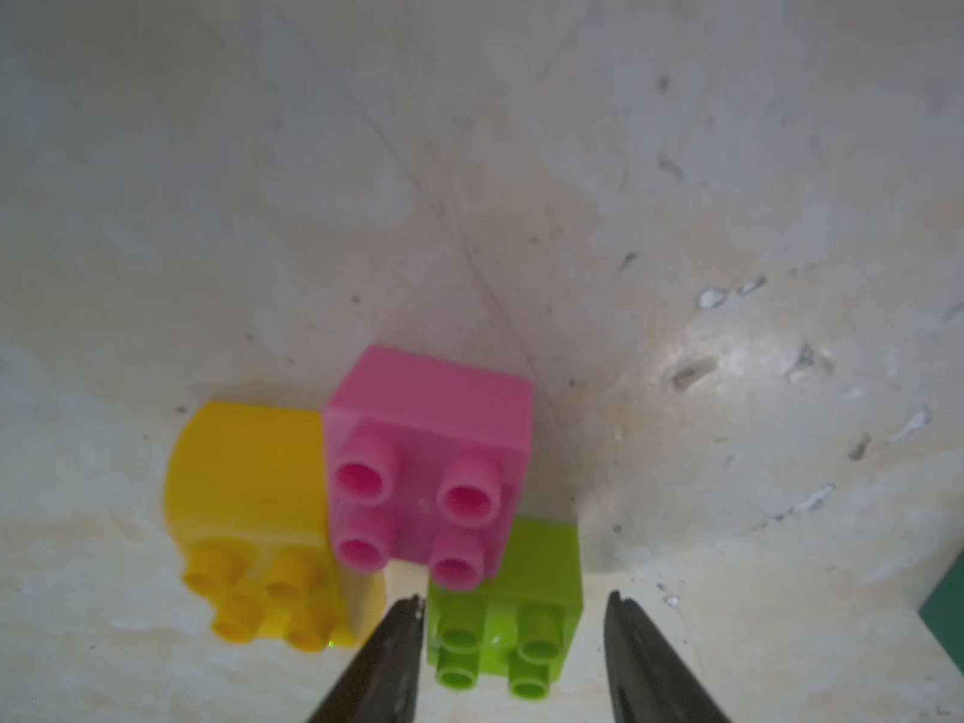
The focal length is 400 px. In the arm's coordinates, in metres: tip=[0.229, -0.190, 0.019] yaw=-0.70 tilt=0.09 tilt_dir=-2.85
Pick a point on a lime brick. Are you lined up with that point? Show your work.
Lime brick: at (507, 600)
Spot straight below the gripper: (505, 612)
Error right in the image ≈ 0.001 m
Error up in the image ≈ 0.018 m
Image right, in the arm's axes = (cos(yaw), sin(yaw)) = (cos(-0.70), sin(-0.70)) = (0.765, -0.644)
Image up, in the arm's axes = (-sin(yaw), cos(yaw)) = (0.644, 0.765)
Move = error right * image right + error up * image up = 0.001 * (0.765, -0.644) + 0.018 * (0.644, 0.765) = (0.012, 0.013) m
New position = tip + move = (0.229, -0.190) + (0.012, 0.013) = (0.241, -0.177) m
Distance to move = sqrt(0.012^2 + 0.013^2) = 0.018 m
Lined up (within 0.02 m)? 0.018 < 0.02, so yes
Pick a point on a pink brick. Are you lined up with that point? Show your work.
Pink brick: at (424, 450)
Spot straight below the gripper: (505, 612)
Error right in the image ≈ -0.012 m
Error up in the image ≈ 0.053 m
Image right, in the arm's axes = (cos(yaw), sin(yaw)) = (cos(-0.70), sin(-0.70)) = (0.765, -0.644)
Image up, in the arm's axes = (-sin(yaw), cos(yaw)) = (0.644, 0.765)
Move = error right * image right + error up * image up = -0.012 * (0.765, -0.644) + 0.053 * (0.644, 0.765) = (0.025, 0.048) m
New position = tip + move = (0.229, -0.190) + (0.025, 0.048) = (0.254, -0.142) m
Distance to move = sqrt(0.025^2 + 0.048^2) = 0.054 m
Lined up (within 0.02 m)? 0.054 >= 0.02, so no
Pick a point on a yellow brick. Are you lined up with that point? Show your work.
Yellow brick: at (250, 494)
Spot straight below the gripper: (505, 612)
Error right in the image ≈ -0.047 m
Error up in the image ≈ 0.037 m
Image right, in the arm's axes = (cos(yaw), sin(yaw)) = (cos(-0.70), sin(-0.70)) = (0.765, -0.644)
Image up, in the arm's axes = (-sin(yaw), cos(yaw)) = (0.644, 0.765)
Move = error right * image right + error up * image up = -0.047 * (0.765, -0.644) + 0.037 * (0.644, 0.765) = (-0.012, 0.059) m
New position = tip + move = (0.229, -0.190) + (-0.012, 0.059) = (0.217, -0.131) m
Distance to move = sqrt((-0.012)^2 + 0.059^2) = 0.060 m
Lined up (within 0.02 m)? 0.060 >= 0.02, so no
